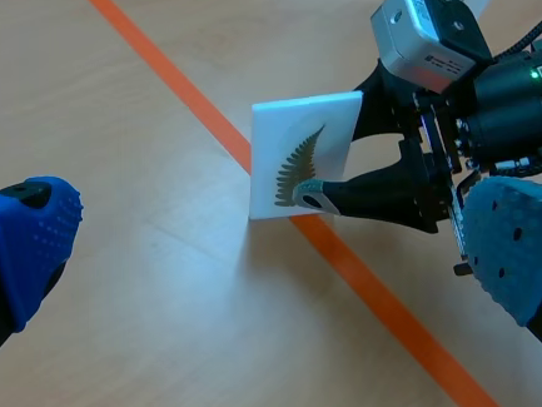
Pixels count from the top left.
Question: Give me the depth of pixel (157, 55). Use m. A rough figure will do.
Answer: 0.44

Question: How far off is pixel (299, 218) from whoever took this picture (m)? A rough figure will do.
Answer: 0.36

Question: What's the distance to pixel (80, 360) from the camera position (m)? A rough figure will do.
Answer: 0.28

